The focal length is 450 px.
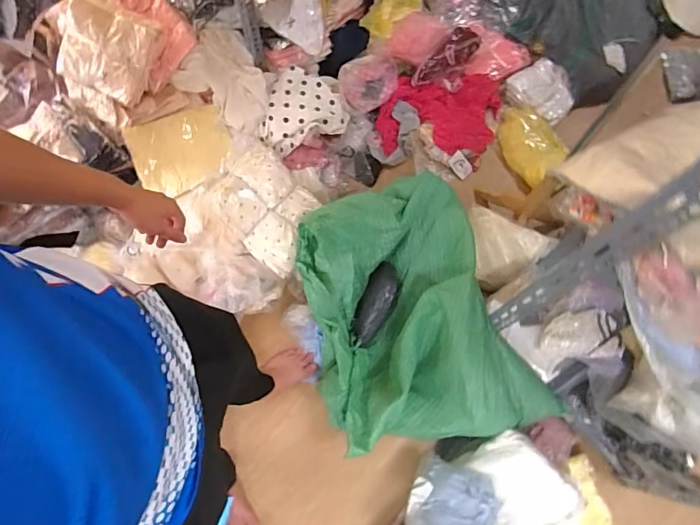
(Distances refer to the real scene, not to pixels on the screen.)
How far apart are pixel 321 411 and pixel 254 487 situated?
0.884ft

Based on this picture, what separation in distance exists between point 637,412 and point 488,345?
38.9cm

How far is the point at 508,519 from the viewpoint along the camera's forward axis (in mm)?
1083

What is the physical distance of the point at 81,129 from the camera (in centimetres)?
131.8

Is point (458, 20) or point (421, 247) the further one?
point (458, 20)

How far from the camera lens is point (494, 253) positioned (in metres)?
1.384

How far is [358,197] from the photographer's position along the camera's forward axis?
1261mm

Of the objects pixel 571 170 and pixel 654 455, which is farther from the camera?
pixel 654 455

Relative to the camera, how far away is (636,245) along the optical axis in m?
0.584

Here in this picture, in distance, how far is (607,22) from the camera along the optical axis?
157.4cm

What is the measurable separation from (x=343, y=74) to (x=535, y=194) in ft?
2.454

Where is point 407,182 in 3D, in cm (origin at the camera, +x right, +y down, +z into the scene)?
(16.6, -22.8, 128.5)

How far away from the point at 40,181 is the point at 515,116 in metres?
1.479

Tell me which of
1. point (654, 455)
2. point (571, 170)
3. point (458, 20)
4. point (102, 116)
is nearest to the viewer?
point (571, 170)

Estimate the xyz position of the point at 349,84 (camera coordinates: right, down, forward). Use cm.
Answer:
(-0.1, -60.3, 152.0)

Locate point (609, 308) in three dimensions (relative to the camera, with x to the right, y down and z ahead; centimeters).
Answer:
(71.1, 12.6, 123.3)

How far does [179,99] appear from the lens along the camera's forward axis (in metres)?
1.388

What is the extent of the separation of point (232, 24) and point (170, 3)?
21.7 cm

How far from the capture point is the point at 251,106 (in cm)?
139.6

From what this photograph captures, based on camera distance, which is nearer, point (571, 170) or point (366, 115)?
point (571, 170)

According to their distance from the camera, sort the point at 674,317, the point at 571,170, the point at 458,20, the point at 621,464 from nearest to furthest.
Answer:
the point at 674,317
the point at 571,170
the point at 621,464
the point at 458,20

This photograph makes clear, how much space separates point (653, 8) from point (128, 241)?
1.867 metres

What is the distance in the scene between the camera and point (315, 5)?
1452mm
